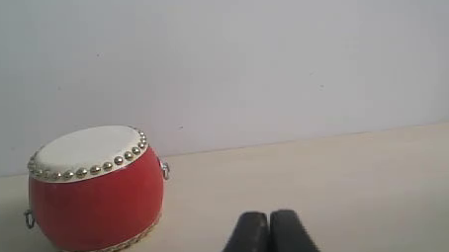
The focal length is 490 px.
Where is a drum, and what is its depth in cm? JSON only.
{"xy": [96, 178], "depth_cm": 47.4}
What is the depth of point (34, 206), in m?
0.49
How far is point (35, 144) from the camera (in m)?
0.70
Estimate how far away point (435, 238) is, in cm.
46.9
